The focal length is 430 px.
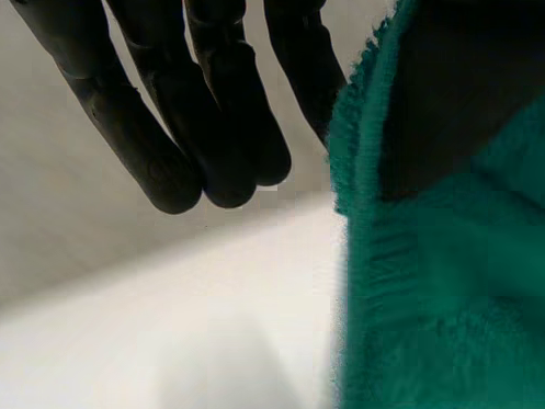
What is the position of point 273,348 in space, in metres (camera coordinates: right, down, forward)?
(0.001, 0.143, 0.427)

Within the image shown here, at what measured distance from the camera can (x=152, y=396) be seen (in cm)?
40.8

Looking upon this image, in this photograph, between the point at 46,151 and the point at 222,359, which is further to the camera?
the point at 46,151

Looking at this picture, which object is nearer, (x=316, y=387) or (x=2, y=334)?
(x=316, y=387)

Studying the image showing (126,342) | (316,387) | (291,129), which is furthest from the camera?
(291,129)

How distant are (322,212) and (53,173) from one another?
1.275 feet

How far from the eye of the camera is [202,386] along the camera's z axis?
1.326ft

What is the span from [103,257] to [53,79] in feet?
0.81

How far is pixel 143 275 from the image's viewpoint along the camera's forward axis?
623 mm

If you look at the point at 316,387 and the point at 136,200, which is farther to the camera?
the point at 136,200

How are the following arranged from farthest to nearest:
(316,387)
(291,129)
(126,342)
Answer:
(291,129) → (126,342) → (316,387)

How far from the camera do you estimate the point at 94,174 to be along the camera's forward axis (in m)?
0.59

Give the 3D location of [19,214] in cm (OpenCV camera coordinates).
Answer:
(-34.0, 1.3, 57.8)

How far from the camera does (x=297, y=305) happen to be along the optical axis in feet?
1.57

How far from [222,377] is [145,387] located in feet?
0.26

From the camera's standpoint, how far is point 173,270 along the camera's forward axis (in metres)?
0.62

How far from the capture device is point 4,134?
0.55 metres

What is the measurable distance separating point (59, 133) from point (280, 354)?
402mm

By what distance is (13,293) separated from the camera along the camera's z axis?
1.977 feet

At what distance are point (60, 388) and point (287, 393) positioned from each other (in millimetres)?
248

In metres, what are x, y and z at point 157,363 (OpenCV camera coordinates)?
(-0.120, 0.167, 0.448)

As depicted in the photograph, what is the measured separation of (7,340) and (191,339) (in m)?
0.27

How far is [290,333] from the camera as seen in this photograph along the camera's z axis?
0.44 metres
